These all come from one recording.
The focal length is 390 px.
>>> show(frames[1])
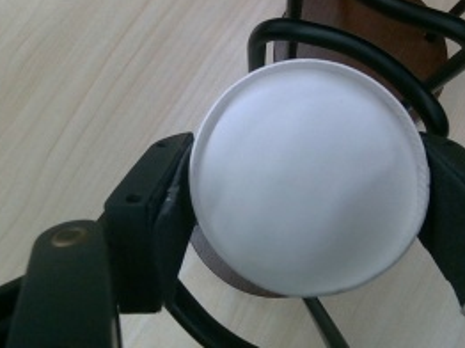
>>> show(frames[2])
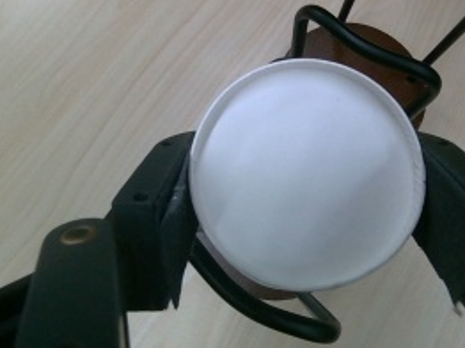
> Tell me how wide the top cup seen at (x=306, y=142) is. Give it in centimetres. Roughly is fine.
about 5cm
